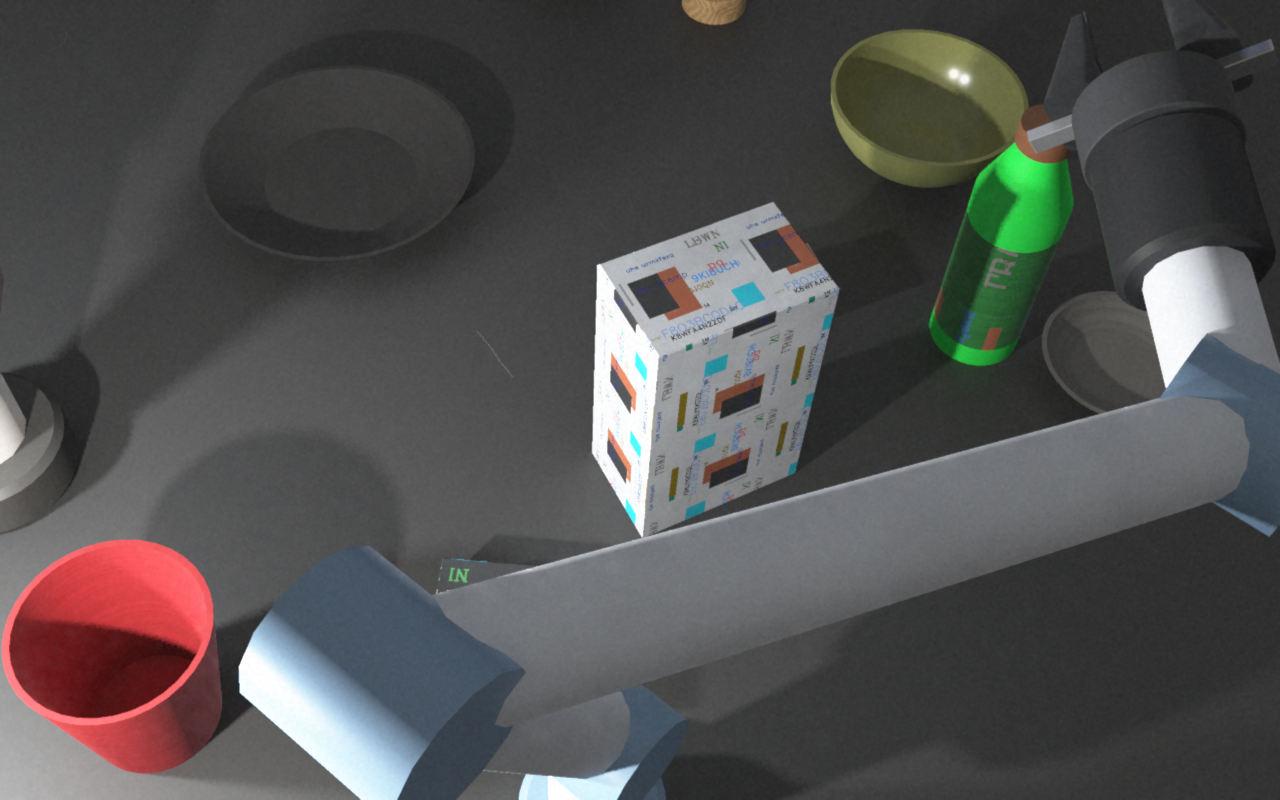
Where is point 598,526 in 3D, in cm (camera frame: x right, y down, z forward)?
(-2.3, 6.9, 78.2)

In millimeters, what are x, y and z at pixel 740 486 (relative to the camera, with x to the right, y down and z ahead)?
(55, 48, 787)

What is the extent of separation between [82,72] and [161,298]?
216 mm

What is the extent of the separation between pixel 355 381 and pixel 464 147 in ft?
0.591

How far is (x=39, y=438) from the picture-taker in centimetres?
75.9

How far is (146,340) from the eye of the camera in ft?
2.765

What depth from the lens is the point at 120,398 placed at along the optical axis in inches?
32.21

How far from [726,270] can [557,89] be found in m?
0.354

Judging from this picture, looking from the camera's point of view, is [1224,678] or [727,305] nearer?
[727,305]

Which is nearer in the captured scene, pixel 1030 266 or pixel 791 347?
pixel 791 347

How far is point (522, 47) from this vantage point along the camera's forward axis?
100.6 cm

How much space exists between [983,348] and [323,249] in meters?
0.401

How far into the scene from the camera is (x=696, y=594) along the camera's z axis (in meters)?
0.402

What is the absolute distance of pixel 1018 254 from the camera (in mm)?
777

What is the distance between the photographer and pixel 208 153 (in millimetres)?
901

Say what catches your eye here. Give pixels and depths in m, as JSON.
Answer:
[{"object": "box", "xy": [707, 364], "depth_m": 0.671}]

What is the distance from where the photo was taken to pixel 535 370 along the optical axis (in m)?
0.842

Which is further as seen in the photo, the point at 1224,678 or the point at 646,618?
the point at 1224,678
